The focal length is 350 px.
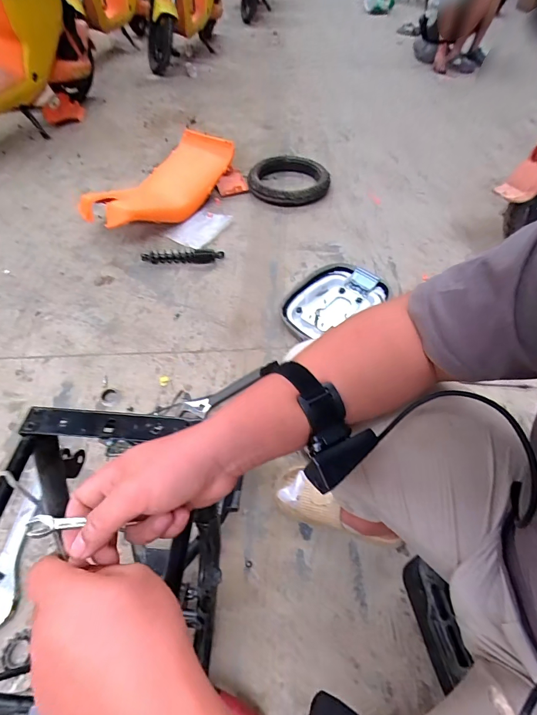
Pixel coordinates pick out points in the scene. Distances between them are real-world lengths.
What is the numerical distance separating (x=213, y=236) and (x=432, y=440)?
116.6cm

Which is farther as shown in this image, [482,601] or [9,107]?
[9,107]

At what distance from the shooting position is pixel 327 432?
314 millimetres

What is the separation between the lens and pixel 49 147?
1659 millimetres

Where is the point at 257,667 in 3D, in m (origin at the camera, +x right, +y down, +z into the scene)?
(-0.020, 0.535, 0.610)

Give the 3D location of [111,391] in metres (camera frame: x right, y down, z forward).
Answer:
(-0.414, 0.089, 0.931)

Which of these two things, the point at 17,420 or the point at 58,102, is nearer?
the point at 17,420

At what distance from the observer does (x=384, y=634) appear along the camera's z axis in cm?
63.6

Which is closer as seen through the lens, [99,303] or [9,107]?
[99,303]

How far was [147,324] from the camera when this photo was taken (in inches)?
42.78

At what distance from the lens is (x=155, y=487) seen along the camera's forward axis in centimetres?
25.0

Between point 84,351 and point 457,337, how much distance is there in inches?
38.74

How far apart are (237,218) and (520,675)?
1.419 meters

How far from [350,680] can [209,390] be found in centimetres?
64.8

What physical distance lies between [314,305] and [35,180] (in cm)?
135.5

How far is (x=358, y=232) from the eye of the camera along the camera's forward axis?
55.03 inches

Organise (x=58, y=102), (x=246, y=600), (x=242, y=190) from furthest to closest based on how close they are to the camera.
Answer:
(x=58, y=102), (x=242, y=190), (x=246, y=600)

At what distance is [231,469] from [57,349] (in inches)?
36.68

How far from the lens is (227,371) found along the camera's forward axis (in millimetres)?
981

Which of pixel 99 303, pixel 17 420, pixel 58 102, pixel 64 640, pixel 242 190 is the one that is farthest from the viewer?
pixel 58 102

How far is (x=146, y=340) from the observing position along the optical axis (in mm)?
1047

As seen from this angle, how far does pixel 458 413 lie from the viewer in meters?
0.383

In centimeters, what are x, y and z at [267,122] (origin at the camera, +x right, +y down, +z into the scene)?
(-0.5, -133.0, 200.2)
